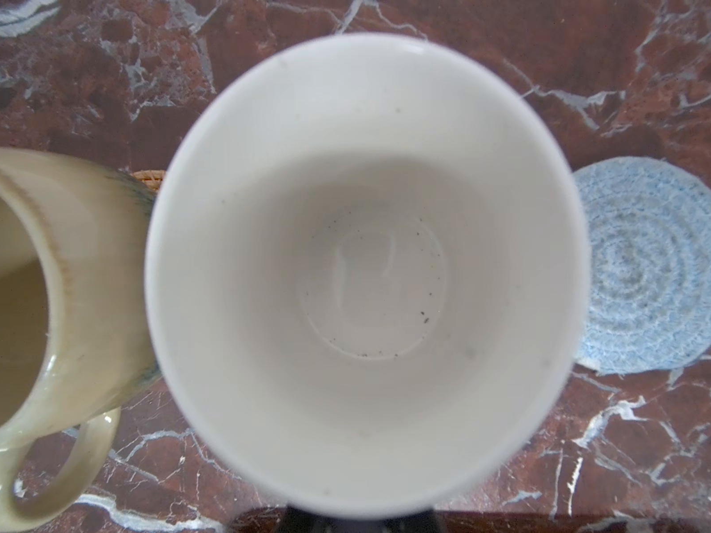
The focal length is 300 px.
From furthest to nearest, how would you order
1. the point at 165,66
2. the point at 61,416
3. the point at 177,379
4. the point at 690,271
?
the point at 165,66 → the point at 690,271 → the point at 61,416 → the point at 177,379

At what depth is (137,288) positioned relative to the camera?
10.4cm

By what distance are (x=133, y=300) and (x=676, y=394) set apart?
0.861ft

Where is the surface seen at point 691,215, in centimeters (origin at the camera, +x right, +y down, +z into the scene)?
(17.0, -2.4, 15.4)

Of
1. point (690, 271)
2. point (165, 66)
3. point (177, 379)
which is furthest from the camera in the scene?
point (165, 66)

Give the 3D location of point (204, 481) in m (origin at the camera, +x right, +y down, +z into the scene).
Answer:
(-0.094, 0.124, 0.185)

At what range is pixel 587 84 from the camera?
16.1 centimetres

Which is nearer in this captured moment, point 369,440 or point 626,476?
point 369,440

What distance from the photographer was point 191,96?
0.178 meters

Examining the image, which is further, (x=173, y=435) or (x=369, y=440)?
(x=173, y=435)

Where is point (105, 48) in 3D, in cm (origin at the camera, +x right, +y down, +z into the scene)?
(-15.1, -12.3, 18.1)

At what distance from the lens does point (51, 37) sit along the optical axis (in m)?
0.184

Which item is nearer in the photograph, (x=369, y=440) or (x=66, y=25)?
(x=369, y=440)

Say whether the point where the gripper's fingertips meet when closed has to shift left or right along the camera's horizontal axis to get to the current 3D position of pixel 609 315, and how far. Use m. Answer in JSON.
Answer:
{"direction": "right", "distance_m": 0.135}

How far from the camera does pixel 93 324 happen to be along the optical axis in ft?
0.302

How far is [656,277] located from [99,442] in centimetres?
28.9

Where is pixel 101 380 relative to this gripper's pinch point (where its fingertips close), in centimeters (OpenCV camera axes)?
(-8.3, -1.5, 0.6)

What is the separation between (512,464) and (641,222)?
140mm

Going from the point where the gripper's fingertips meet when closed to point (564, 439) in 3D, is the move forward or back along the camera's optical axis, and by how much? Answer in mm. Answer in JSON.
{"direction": "forward", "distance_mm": 74}

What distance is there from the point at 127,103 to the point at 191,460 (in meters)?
0.208

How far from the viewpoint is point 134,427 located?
0.187 meters

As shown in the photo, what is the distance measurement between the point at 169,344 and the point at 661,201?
8.68 inches

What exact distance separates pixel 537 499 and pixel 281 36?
0.287 meters

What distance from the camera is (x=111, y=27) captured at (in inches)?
7.11

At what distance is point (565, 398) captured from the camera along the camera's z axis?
167 millimetres

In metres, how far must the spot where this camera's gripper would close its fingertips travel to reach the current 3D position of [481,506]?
0.133

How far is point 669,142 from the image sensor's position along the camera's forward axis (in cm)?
15.9
